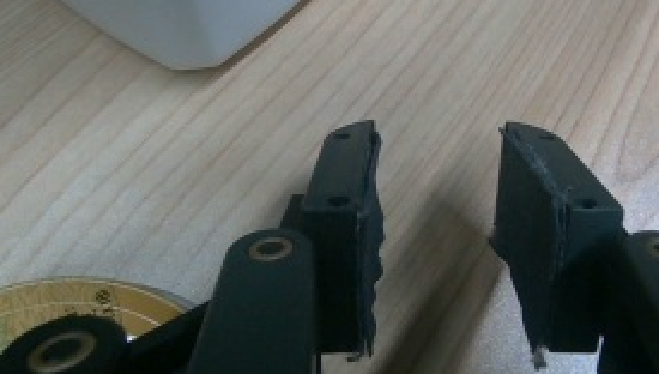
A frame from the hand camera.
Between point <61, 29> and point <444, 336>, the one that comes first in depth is point <444, 336>.
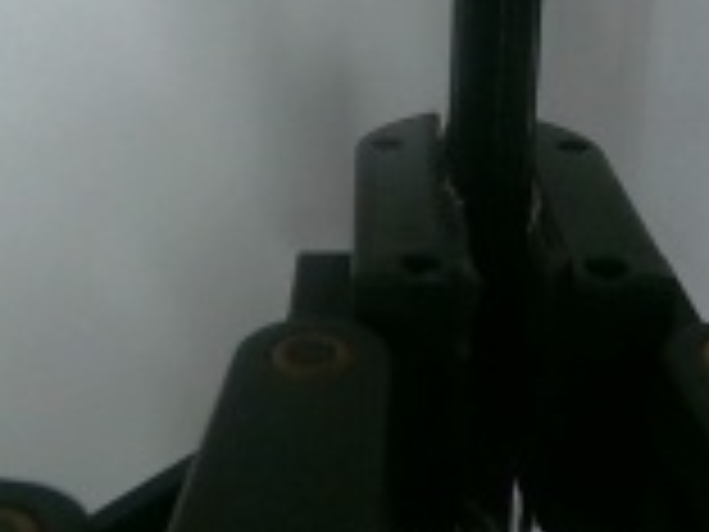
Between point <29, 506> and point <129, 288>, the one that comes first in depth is point <29, 506>.
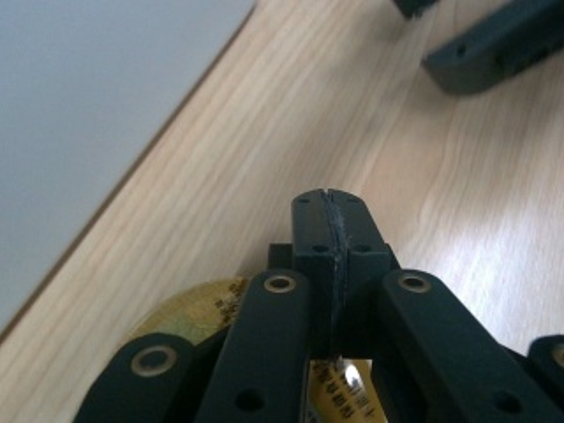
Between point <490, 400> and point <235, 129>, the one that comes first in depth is point <490, 400>.
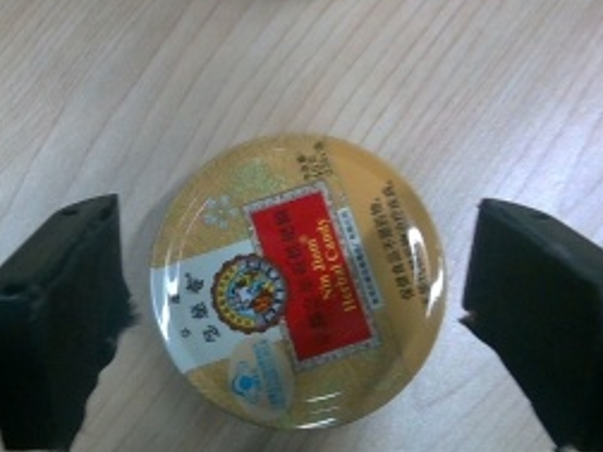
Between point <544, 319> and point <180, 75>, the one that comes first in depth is point <544, 319>.
